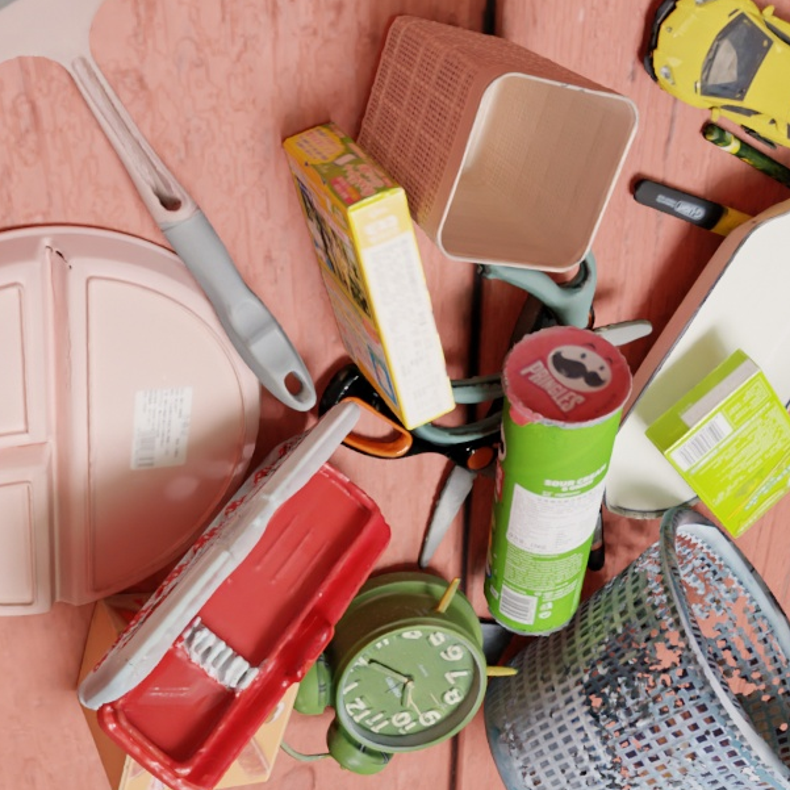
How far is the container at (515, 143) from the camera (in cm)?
59.2
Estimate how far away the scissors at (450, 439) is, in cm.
76.3
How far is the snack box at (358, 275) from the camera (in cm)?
62.0
